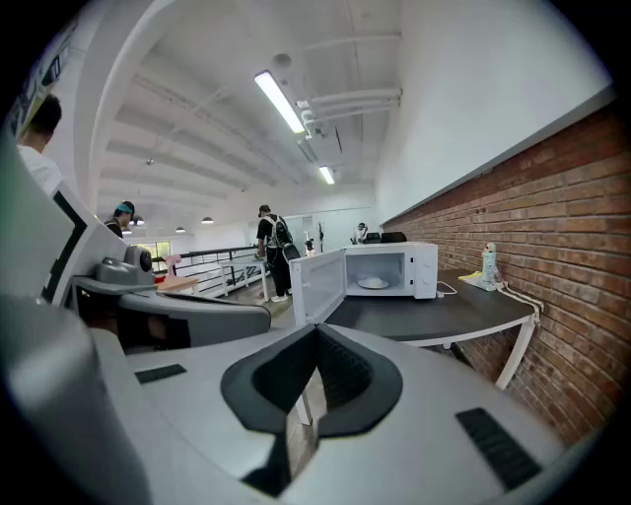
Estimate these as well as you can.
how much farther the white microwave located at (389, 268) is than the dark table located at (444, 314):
0.5 metres
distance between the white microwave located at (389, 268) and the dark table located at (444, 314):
0.5 metres
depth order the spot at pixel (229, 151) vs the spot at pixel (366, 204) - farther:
The spot at pixel (366, 204)
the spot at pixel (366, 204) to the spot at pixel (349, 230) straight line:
1.0 metres
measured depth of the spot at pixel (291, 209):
5.4 metres
